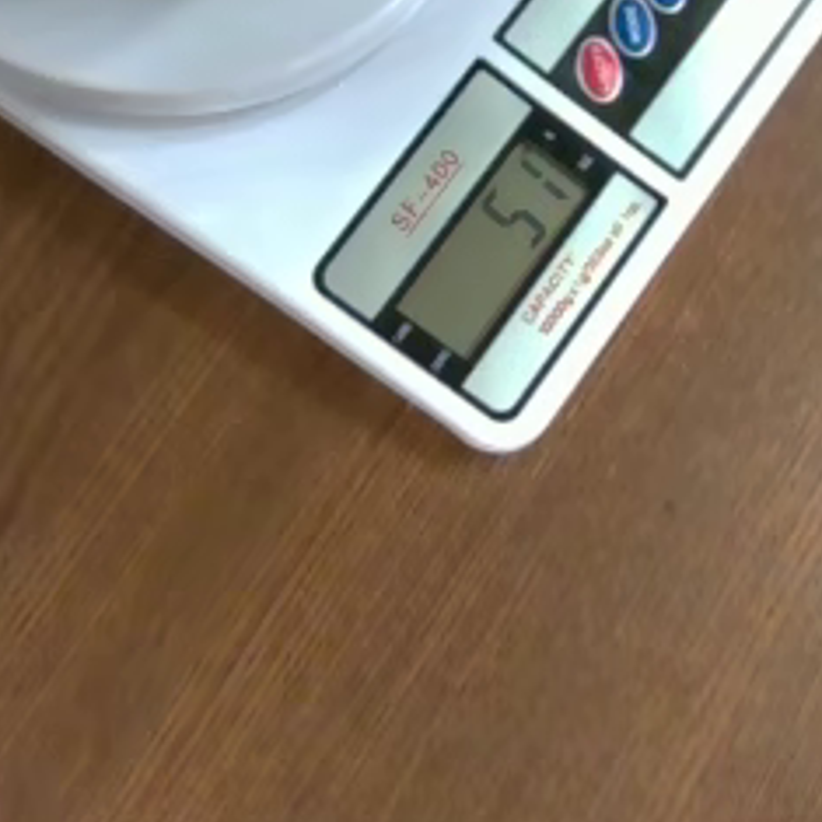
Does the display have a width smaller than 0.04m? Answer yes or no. yes
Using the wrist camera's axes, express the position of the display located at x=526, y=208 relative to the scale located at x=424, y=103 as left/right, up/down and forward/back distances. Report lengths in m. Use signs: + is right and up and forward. [0.024, -0.024, 0.002]
